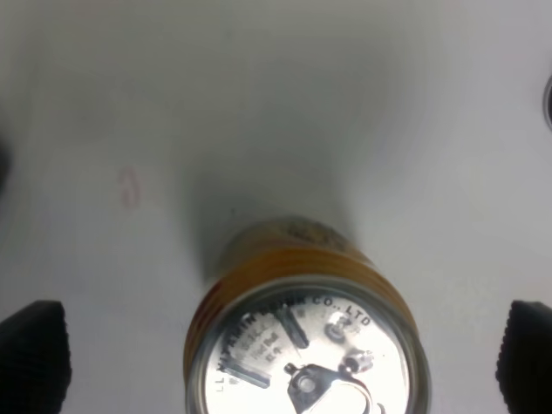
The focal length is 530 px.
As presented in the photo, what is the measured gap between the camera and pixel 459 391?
0.725 ft

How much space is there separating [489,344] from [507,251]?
1.54 inches

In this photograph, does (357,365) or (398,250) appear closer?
(357,365)

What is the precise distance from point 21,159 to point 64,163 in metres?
0.016

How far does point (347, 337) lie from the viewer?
0.125m

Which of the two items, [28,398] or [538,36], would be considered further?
[538,36]

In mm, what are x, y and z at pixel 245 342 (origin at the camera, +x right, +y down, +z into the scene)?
(-7, 32, 126)

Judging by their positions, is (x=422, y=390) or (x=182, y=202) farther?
(x=182, y=202)

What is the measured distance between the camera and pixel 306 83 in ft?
0.681

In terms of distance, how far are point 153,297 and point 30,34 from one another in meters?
0.110

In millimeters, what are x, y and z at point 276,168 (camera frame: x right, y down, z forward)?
(0, -15, 210)

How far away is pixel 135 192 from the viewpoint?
20.7 cm

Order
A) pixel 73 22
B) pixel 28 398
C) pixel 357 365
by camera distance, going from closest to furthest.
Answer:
pixel 28 398
pixel 357 365
pixel 73 22

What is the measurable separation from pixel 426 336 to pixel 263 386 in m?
0.112

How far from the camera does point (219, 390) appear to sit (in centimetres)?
12.7

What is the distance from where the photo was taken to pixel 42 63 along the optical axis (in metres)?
0.201

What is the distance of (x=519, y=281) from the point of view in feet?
0.715

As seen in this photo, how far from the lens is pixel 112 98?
0.669 feet

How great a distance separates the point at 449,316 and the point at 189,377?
128mm

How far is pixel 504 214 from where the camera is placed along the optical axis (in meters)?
0.215

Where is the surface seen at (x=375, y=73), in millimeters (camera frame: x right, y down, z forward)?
(39, -52, 208)

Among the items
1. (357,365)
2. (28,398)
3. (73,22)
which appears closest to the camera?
(28,398)

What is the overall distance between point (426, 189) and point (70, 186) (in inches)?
5.50
